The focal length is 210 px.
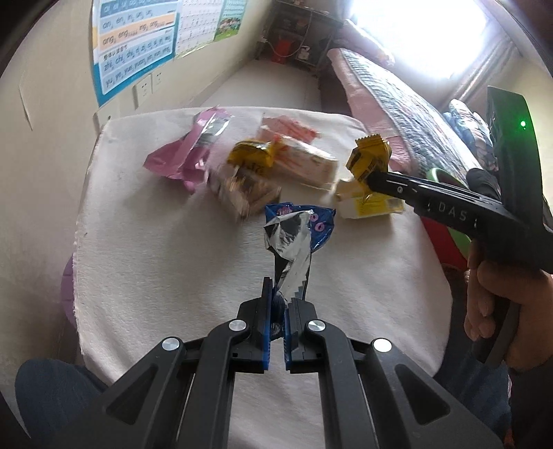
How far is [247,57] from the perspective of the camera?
1399mm

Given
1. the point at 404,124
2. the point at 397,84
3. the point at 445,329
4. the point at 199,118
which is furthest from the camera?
the point at 397,84

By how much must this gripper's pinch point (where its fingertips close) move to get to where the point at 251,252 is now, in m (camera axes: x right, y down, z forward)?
(-0.026, -0.014, 0.090)

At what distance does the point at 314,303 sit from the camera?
215 mm

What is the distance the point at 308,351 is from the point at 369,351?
2.2 centimetres

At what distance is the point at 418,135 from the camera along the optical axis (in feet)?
1.51

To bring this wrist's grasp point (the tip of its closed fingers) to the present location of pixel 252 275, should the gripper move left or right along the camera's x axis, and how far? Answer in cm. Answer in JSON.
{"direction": "left", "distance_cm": 2.4}

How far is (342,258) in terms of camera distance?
252 mm

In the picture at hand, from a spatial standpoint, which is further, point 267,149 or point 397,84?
point 397,84

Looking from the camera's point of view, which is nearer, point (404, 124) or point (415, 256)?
point (415, 256)

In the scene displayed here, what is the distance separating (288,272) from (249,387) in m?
0.14

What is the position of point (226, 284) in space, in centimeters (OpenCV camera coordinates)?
(-4.8, 5.0, 19.7)

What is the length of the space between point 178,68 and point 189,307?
0.90 metres

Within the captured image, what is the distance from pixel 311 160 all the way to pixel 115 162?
0.26 meters

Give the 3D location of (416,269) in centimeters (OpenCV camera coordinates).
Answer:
(22.5, 6.0, 28.6)

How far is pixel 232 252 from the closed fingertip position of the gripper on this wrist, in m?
0.10

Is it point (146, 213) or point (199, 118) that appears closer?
point (146, 213)

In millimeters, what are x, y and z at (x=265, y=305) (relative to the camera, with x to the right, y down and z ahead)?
(-5, 32, 89)

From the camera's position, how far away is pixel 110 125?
234mm

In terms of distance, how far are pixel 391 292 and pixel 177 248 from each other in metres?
0.27

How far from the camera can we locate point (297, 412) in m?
0.15

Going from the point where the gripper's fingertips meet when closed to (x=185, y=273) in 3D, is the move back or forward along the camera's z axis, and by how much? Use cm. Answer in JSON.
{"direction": "forward", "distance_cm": 5.8}

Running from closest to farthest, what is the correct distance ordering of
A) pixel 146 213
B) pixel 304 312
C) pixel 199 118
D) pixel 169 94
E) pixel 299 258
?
1. pixel 304 312
2. pixel 299 258
3. pixel 146 213
4. pixel 199 118
5. pixel 169 94

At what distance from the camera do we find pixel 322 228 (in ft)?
0.44

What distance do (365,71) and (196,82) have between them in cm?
88.3

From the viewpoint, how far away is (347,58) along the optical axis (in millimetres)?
1008

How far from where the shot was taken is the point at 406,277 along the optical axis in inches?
10.71
